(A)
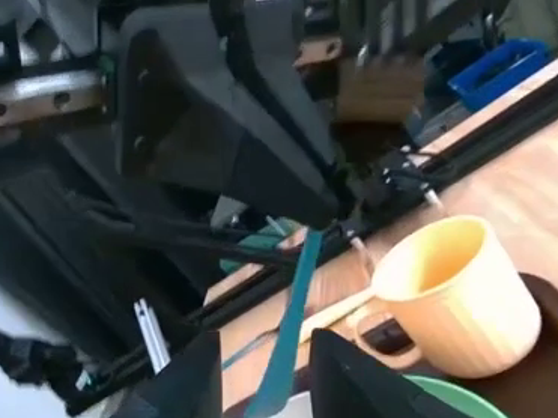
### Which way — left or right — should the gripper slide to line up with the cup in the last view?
Right

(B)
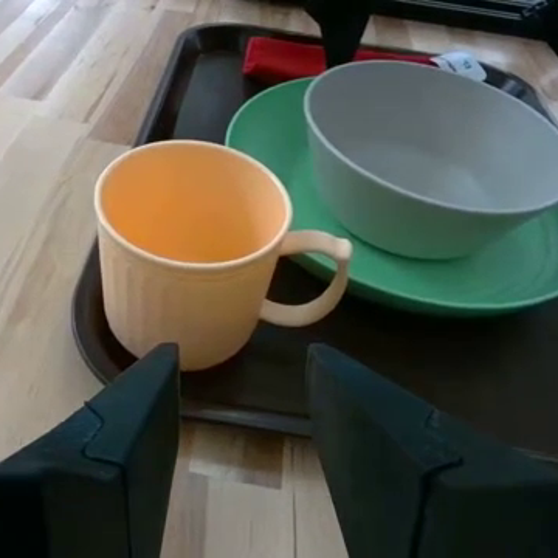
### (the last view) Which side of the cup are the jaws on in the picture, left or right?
Right

